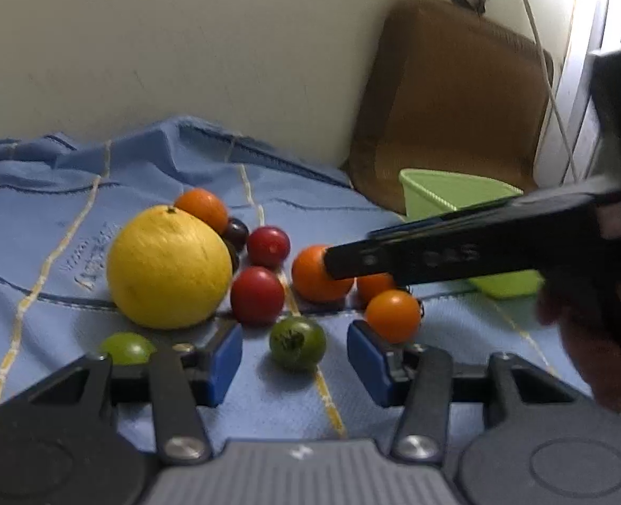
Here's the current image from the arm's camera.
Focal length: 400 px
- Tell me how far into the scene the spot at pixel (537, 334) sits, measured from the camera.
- That's 252 millimeters.
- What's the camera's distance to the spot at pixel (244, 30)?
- Roughly 389 millimeters.
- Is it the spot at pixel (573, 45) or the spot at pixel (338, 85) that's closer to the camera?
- The spot at pixel (338, 85) sits closer.
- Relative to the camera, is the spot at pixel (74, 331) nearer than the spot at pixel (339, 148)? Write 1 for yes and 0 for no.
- 1
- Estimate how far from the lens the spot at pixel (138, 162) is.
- 380 millimeters from the camera.
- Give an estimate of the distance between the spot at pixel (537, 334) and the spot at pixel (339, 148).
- Roughly 348 millimeters.
